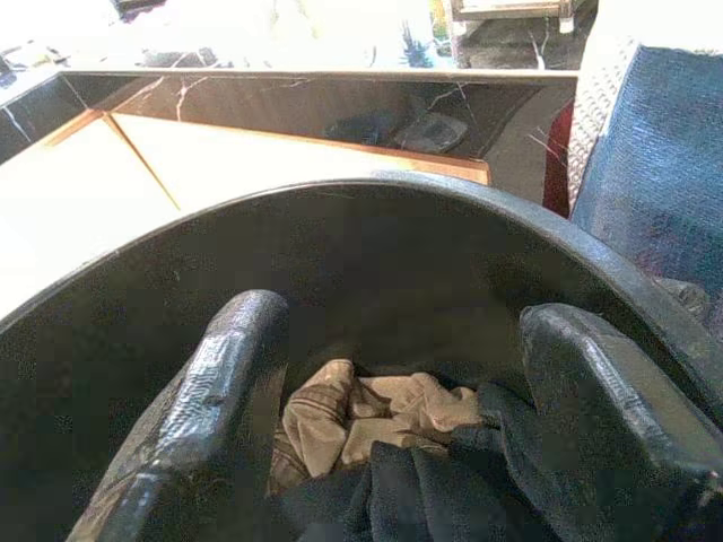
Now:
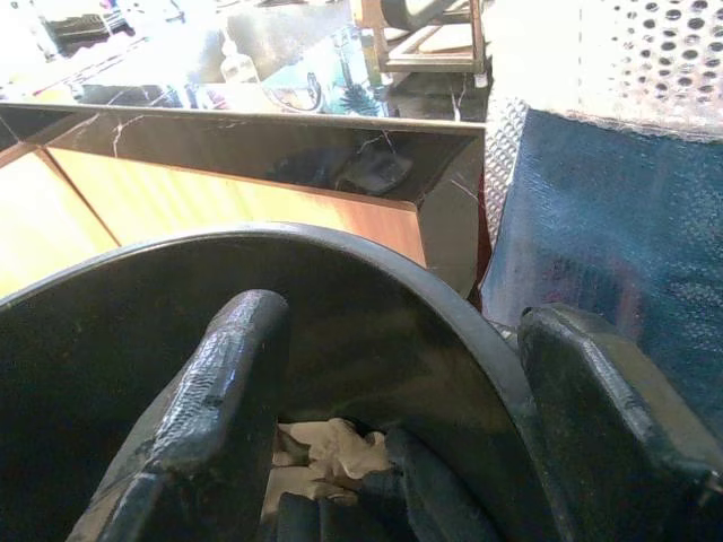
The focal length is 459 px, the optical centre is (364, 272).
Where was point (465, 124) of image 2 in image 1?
[551, 73]
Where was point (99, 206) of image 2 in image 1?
[162, 170]
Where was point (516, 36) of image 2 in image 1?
out of view
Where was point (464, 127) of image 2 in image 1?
[550, 75]
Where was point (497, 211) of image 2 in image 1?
[580, 168]
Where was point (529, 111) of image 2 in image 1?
[641, 49]
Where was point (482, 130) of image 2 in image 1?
[570, 78]
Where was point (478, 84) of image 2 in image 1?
[563, 29]
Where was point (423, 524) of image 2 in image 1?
[525, 476]
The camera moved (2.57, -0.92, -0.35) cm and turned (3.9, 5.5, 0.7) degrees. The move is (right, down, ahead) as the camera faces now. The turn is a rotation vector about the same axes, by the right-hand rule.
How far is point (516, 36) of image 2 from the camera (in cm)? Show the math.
In image 1: out of view, so can't triangulate
Depth ≈ 22.9 cm
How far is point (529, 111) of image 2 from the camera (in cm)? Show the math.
In image 1: (641, 49)
Lens distortion: small
Corrected for the turn = (641, 49) rotated by (-3.9, -5.5, -0.7) degrees = (575, 93)
Disparity in x = 575 - 529 = 46 px
Pixels from centre = 575 - 364 = 211 px
Depth = (focal length * move right - pixels from centre * move ahead) / disparity = (459 * 2.57 - 211 * (-0.35)) / 46 = (1179.63 - (-73.85)) / 46 = 1253.48 / 46 = 27.2 cm
